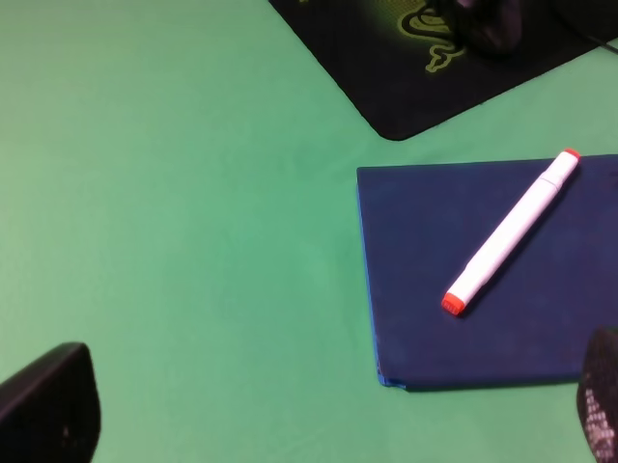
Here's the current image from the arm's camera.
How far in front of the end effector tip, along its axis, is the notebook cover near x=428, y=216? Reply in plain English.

In the pointing direction, the distance still to close between the jaws and the notebook cover near x=428, y=216 is 27.4 cm.

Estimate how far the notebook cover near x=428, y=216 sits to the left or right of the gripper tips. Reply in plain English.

Measured left/right from the fingertips, the notebook cover near x=428, y=216 sits 7.7 cm to the right.

